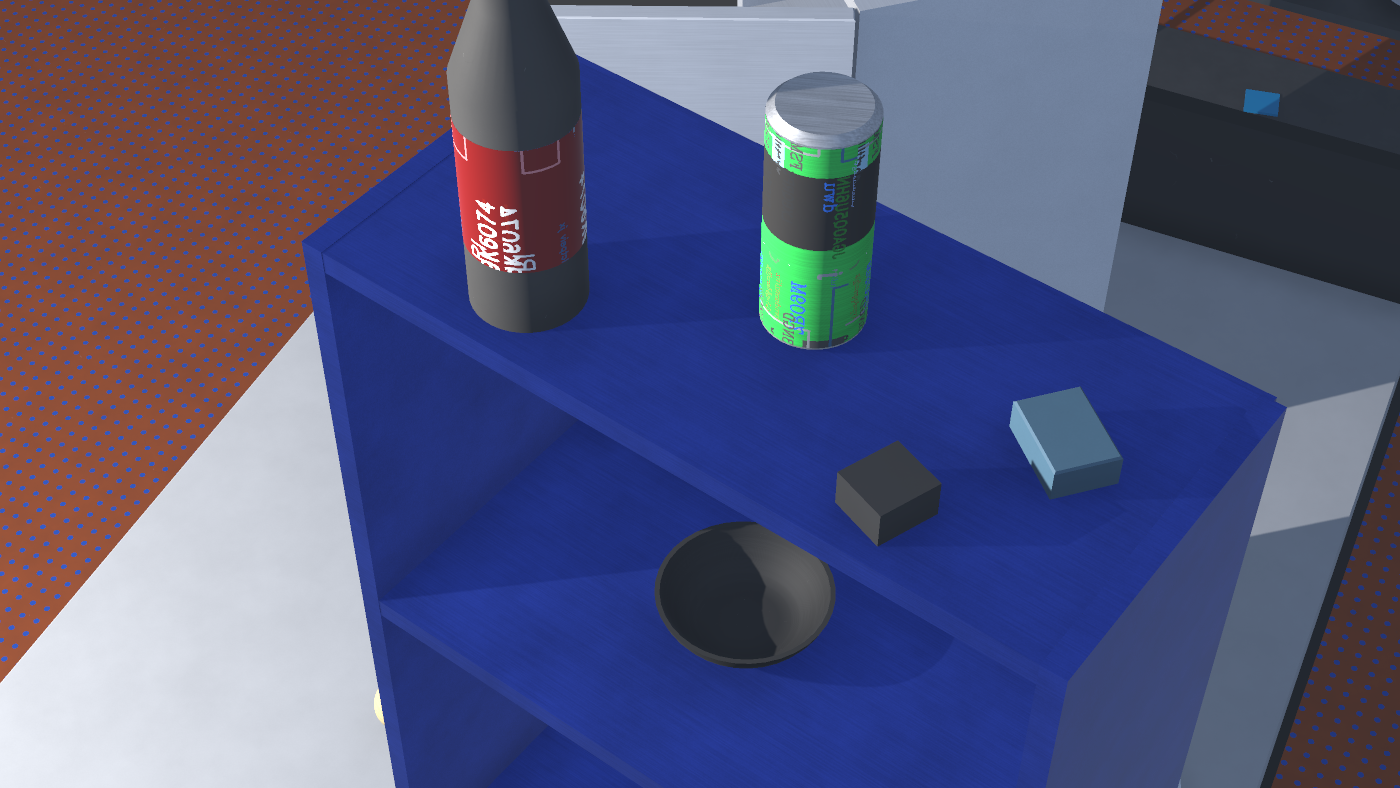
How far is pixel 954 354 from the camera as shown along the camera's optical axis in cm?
106.1

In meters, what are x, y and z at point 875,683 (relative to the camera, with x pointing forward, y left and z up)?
(1.273, -0.102, -0.168)

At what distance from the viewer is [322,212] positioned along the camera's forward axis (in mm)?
3200

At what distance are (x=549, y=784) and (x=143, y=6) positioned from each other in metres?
2.319

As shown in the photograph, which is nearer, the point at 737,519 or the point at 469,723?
the point at 737,519

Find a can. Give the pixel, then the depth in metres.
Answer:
[819, 208], 0.992 metres

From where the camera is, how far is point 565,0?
82.96 inches

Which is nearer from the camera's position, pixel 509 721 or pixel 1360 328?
pixel 509 721

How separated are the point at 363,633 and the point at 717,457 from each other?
721mm

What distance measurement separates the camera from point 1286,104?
132.18 inches

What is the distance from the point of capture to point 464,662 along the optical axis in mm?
1290

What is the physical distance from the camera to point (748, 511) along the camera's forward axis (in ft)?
3.294

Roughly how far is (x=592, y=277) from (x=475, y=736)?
1.677ft

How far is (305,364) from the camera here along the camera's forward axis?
1865 mm

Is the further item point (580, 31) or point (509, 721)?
point (509, 721)

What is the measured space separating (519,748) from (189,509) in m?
0.370

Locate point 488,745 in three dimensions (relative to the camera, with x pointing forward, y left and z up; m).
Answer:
(1.527, 0.147, -0.245)

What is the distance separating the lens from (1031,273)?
1.626 meters
